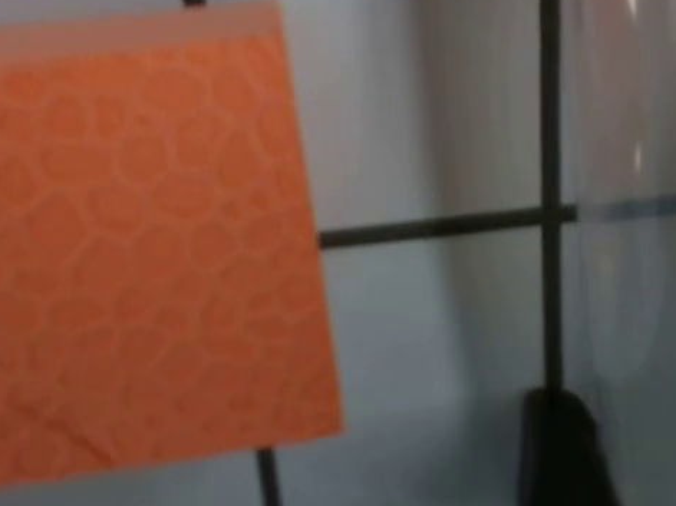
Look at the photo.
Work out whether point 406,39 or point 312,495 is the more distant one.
Point 312,495
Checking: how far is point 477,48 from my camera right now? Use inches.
4.4 inches
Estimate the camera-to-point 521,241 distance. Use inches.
4.8 inches
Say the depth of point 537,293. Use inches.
4.9 inches
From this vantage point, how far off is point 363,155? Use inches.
4.5 inches
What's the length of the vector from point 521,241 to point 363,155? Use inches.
1.0 inches
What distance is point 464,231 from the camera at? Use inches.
4.7 inches
